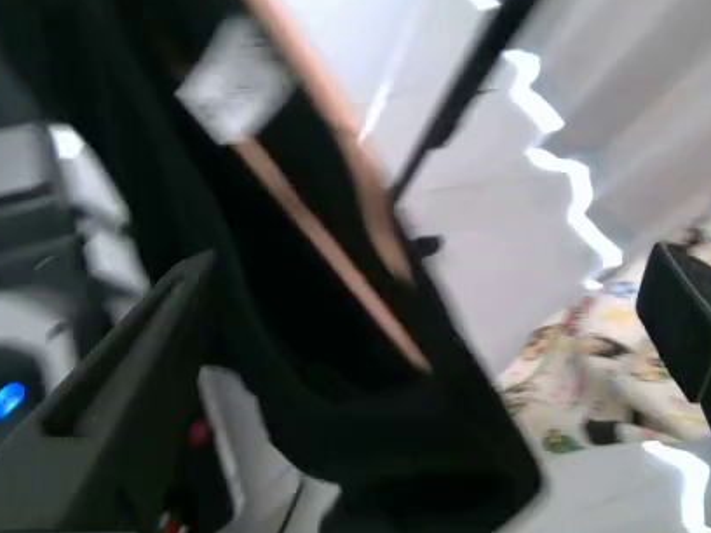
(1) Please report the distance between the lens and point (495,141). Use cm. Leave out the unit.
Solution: 153
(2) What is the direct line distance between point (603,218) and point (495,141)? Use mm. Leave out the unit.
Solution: 360
